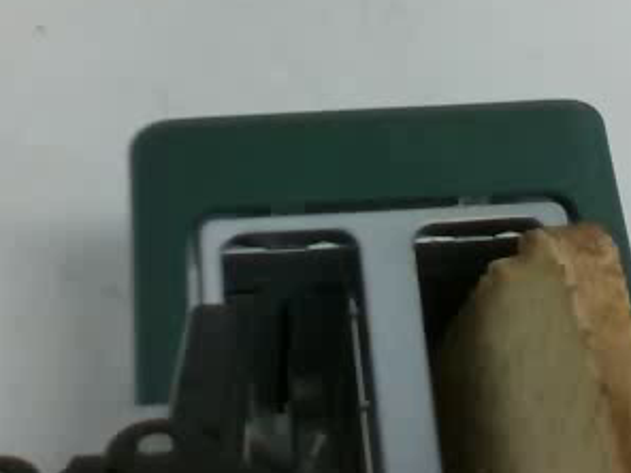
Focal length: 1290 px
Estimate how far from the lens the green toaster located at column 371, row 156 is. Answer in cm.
Approximately 33.3 cm.
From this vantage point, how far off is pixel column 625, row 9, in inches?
Approximately 22.2 in.
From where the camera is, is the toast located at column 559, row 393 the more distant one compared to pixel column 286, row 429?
no
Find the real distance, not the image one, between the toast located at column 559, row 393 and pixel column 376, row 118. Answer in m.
Estimated: 0.096 m.
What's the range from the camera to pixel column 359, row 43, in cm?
Close to 54.8 cm.
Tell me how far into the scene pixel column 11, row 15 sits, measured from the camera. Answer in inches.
Its depth is about 21.4 in.
